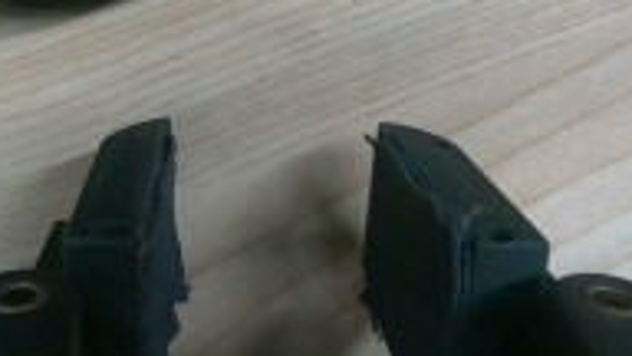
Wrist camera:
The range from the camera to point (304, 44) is 0.127 m.
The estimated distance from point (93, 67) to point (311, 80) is 0.038 m.
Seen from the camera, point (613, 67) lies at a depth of 0.136 m.
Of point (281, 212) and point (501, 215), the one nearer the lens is point (501, 215).
